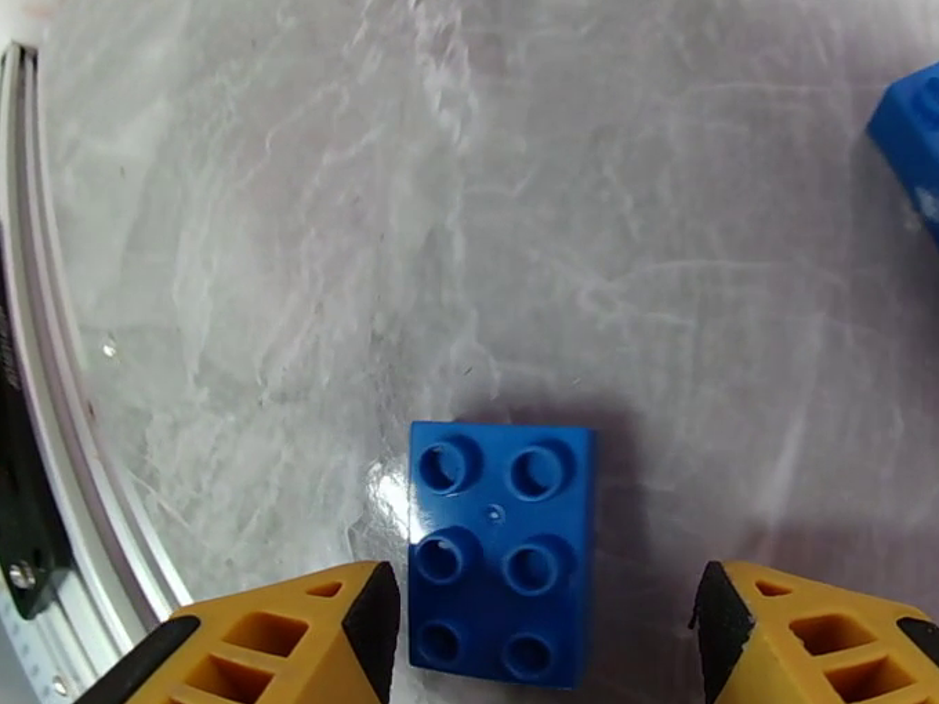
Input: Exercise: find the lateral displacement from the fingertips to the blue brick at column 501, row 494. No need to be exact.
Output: Left 0.01 m
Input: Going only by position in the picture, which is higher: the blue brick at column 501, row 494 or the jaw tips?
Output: The blue brick at column 501, row 494
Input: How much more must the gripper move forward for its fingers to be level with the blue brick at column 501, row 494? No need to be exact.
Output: 0.01 m
